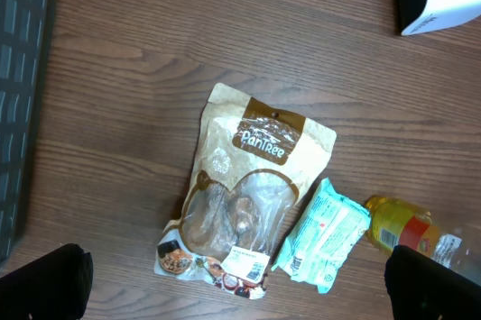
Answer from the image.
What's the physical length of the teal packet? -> approx. 0.116 m
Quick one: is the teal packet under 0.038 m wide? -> no
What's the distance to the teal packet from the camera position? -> approx. 0.339 m
